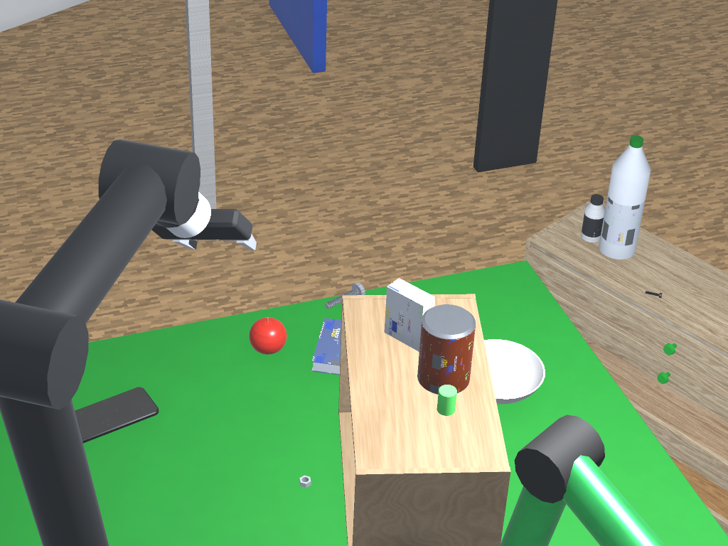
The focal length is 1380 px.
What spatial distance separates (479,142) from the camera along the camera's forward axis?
4.327 m

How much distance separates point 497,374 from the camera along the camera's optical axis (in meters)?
2.320

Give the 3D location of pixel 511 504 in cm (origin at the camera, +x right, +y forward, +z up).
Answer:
(22.4, 208.9, -35.1)

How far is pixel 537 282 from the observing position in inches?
99.76

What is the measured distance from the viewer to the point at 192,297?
383.2cm

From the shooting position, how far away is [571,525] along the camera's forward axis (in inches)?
81.04

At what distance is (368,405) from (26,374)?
669 mm

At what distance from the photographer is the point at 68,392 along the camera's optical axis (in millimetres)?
1375

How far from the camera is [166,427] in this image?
2.195 meters

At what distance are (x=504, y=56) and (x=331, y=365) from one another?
2078 mm

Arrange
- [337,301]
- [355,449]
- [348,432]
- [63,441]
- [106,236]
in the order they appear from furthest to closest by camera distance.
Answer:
[337,301] > [348,432] > [355,449] > [106,236] > [63,441]

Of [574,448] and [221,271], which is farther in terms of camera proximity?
[221,271]

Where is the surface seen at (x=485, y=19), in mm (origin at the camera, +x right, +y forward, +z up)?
(463, 5251, 967)

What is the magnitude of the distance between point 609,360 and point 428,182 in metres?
1.146

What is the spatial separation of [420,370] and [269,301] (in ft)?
6.378

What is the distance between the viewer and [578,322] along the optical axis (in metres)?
3.320

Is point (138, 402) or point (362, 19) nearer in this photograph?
point (138, 402)
